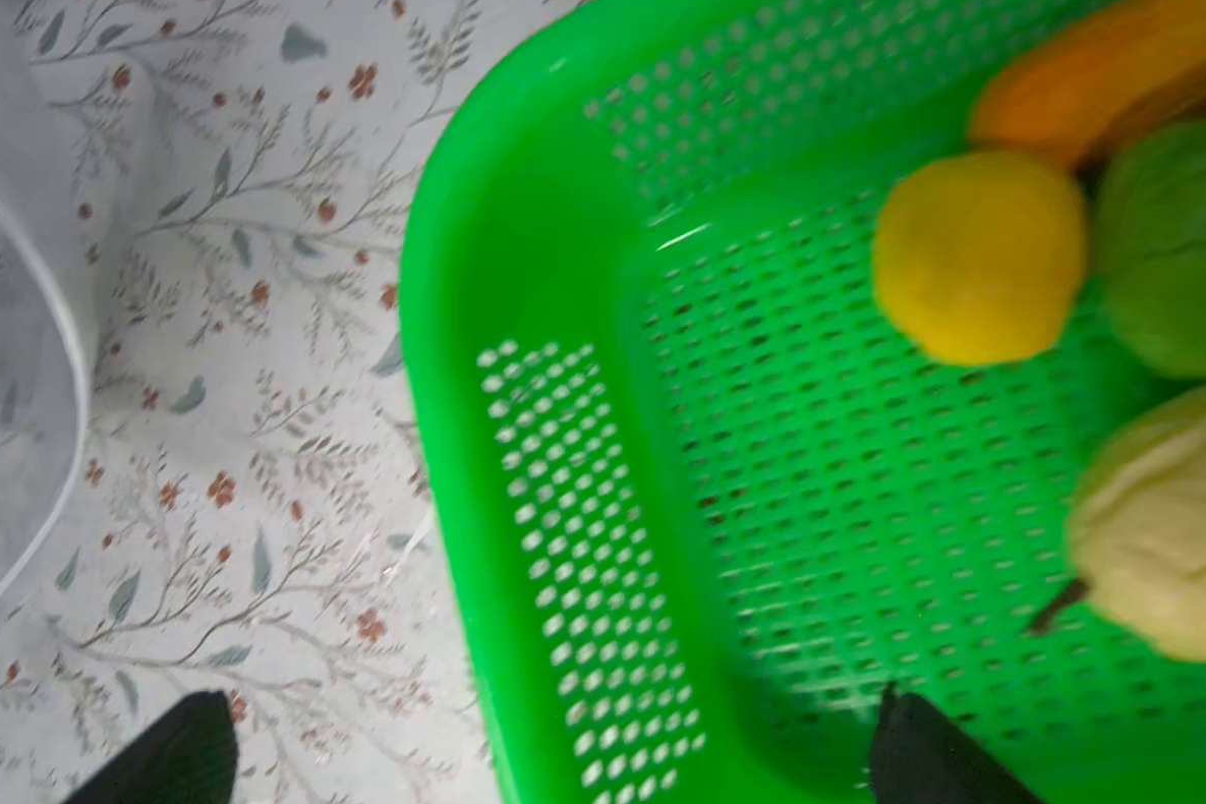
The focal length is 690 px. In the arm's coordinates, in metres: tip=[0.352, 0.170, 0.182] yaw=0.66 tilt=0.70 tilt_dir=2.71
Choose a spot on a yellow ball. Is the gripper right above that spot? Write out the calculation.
Yellow ball: pixel (983, 253)
Going straight down, the gripper lands at: (717, 554)
Offset right in the image ≈ 0.079 m
Offset up in the image ≈ 0.083 m
Image right, in the arm's axes = (cos(yaw), sin(yaw)) = (cos(0.66), sin(0.66)) = (0.790, 0.613)
Image up, in the arm's axes = (-sin(yaw), cos(yaw)) = (-0.613, 0.790)
Move = offset right × image right + offset up × image up = 0.079 × (0.790, 0.613) + 0.083 × (-0.613, 0.790) = (0.012, 0.114) m
New position = tip + move = (0.352, 0.170) + (0.012, 0.114) = (0.364, 0.284) m
Length of the move = √(0.012² + 0.114²) = 0.115 m
Lined up (within 0.02 m)? 0.115 ≥ 0.02, so no
